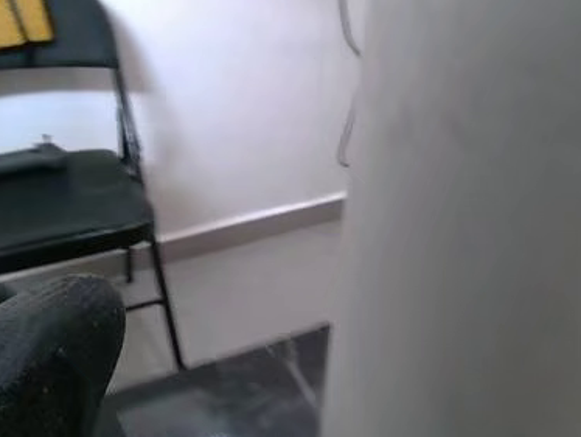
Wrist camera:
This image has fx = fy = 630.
Query: What depth does the camera see the spot at column 567, row 265 at, in cm? Return JSON.
Result: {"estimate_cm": 4.0}
Query: Distance, the spot at column 81, row 286 to the spot at column 504, row 48, in cm? Return JSON.
Result: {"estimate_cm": 6.9}
Query: What's the depth of the spot at column 504, row 48 in this frame, in cm? Return JSON.
Result: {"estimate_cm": 3.8}
Query: Roughly how far is the spot at column 567, row 265 from the spot at column 34, row 417 in the actual scene, in cm? Return JSON.
Result: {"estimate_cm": 5.4}
Query: Distance between the spot at column 69, row 416 and the spot at column 41, row 307 please
Give it in cm. Return JSON.
Result: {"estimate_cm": 1.5}
Query: Depth of the spot at column 81, row 286 minus depth of the spot at column 34, row 417, in cm? Return JSON.
Result: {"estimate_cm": 2.3}
Query: i need the depth for the spot at column 41, row 307
Give it in cm. Return JSON.
Result: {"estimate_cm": 7.8}
